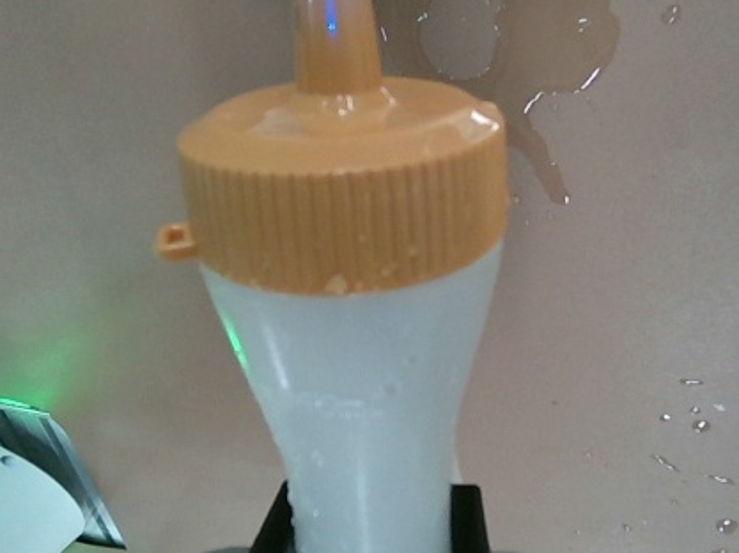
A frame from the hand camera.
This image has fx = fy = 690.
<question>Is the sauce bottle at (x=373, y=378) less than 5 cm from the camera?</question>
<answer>nope</answer>
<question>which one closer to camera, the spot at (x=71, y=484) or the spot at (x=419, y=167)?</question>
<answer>The spot at (x=419, y=167) sits closer.</answer>
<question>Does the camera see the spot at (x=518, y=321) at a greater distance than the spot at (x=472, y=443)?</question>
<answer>nope</answer>
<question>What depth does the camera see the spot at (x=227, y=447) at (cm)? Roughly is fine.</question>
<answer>It's roughly 50 cm from the lens.</answer>
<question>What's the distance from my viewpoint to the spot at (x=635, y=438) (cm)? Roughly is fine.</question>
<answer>Maybe 38 cm.</answer>
